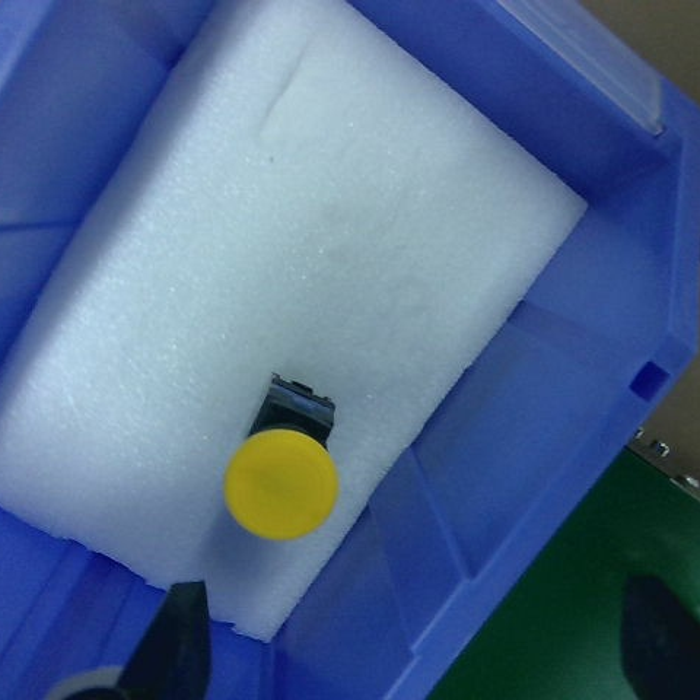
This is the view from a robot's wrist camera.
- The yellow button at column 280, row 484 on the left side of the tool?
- Yep.
